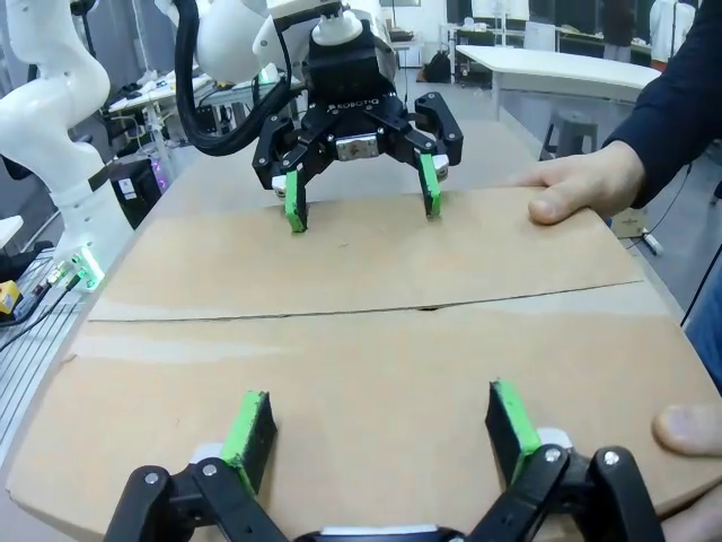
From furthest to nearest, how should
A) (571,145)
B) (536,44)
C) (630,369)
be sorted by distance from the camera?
1. (536,44)
2. (571,145)
3. (630,369)

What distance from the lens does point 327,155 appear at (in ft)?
1.033

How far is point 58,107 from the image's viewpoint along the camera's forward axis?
473 millimetres

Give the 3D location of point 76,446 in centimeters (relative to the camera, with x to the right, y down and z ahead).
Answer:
(-12.8, 7.4, 13.8)

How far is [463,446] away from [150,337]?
0.172 metres

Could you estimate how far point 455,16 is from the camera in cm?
448.7

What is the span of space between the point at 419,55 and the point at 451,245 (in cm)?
556.5

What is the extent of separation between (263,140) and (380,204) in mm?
104

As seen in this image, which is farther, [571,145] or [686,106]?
[571,145]

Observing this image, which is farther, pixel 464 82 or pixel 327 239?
pixel 464 82

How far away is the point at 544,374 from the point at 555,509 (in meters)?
0.069

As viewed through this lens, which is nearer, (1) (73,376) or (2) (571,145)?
(1) (73,376)

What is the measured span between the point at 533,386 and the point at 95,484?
179 millimetres

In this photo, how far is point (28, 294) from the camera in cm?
63.3

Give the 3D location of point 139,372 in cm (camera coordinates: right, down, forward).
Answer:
(-11.6, 4.7, 18.4)

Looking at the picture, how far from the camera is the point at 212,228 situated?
0.293 metres

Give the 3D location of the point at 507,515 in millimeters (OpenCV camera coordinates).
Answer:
(30, 50, 73)

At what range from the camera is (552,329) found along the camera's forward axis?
6.70 inches

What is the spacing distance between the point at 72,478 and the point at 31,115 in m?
0.593

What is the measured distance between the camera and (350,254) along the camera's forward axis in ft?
0.817

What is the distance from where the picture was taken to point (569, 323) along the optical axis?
172mm

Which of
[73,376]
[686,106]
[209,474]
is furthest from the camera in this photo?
[686,106]

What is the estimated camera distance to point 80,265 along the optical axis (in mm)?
605
